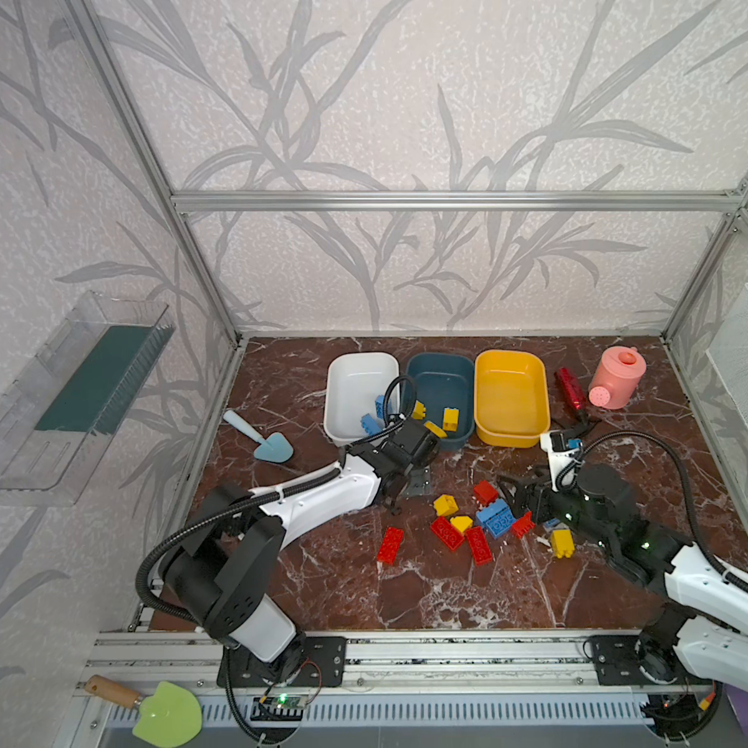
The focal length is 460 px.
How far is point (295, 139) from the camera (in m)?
0.888
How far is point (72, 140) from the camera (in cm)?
73.0
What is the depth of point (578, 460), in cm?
69.0
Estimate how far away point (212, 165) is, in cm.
92.1
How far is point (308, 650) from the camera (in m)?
0.754
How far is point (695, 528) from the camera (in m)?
0.579
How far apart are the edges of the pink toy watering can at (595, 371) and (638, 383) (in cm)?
9.9
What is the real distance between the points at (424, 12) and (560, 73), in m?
0.254
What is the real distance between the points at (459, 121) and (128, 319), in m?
0.735
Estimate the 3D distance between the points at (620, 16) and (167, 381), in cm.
108.6
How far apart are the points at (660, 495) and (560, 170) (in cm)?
69.7
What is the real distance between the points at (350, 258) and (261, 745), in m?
0.926
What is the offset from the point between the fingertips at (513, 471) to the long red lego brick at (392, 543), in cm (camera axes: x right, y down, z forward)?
-21.7, 14.8, 5.9
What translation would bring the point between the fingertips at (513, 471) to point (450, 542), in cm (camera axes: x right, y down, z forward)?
-10.8, 14.4, 5.4
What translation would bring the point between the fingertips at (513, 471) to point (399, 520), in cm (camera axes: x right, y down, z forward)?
-20.8, 11.9, 10.6
